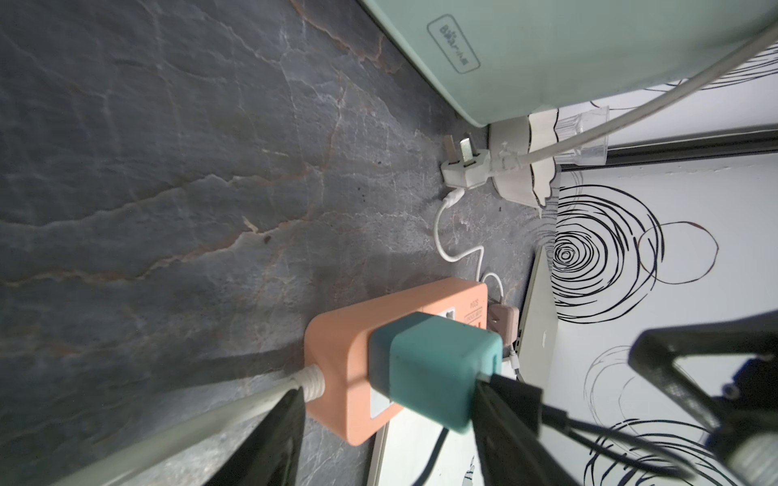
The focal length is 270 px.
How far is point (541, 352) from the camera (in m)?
0.527
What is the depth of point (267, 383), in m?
0.118
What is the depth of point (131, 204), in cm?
8.1
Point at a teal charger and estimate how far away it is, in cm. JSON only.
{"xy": [428, 353], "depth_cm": 10.1}
